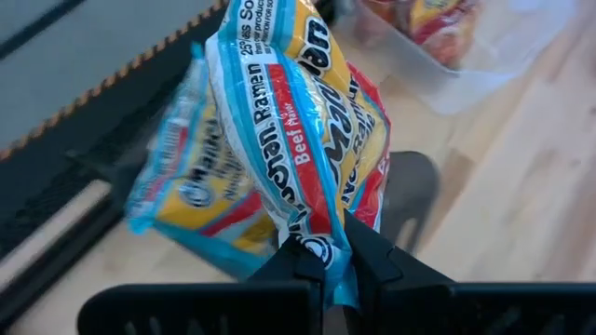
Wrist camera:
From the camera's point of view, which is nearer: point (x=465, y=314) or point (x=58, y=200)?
That's point (x=465, y=314).
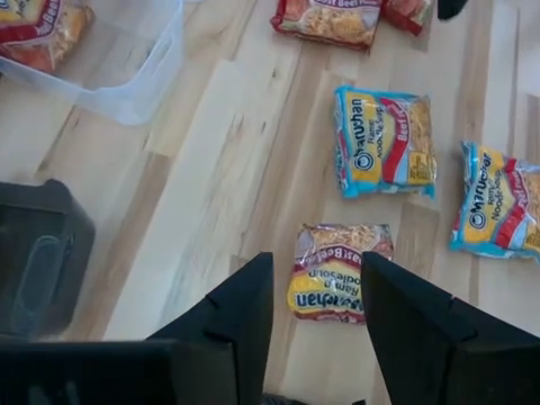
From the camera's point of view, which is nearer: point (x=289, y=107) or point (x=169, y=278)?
That's point (x=169, y=278).
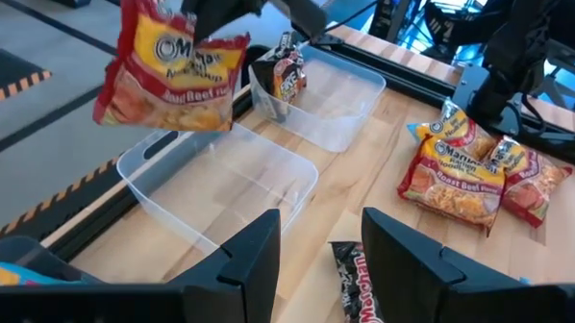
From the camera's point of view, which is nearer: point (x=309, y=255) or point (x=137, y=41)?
That's point (x=137, y=41).
